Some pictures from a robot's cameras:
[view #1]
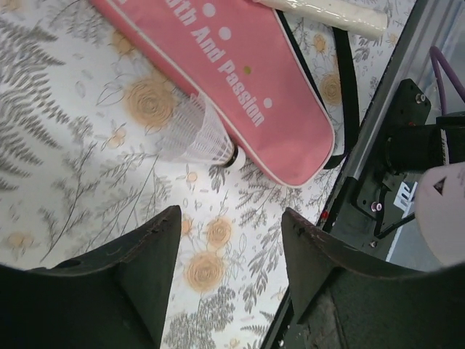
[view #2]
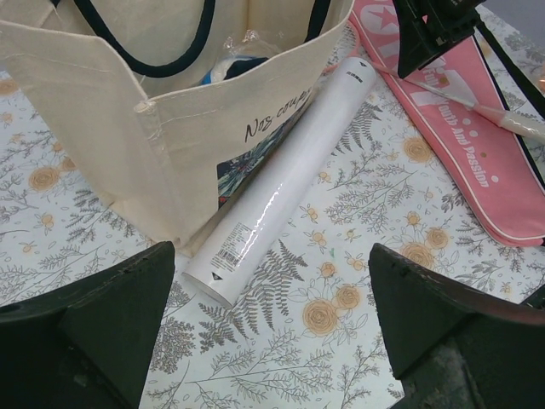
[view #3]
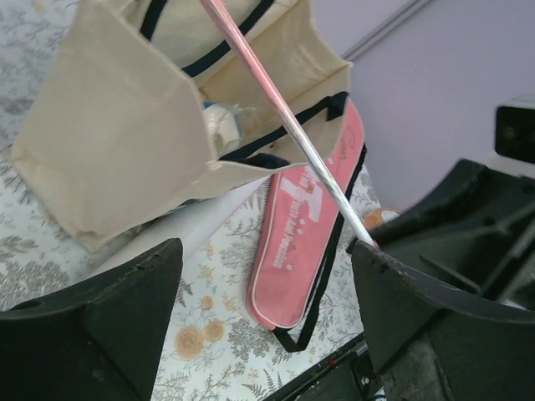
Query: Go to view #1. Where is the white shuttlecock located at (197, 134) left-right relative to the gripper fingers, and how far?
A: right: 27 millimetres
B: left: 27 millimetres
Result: B
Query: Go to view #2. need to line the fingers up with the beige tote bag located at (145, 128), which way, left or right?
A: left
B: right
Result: A
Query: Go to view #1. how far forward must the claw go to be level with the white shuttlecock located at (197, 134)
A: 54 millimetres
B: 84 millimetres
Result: B
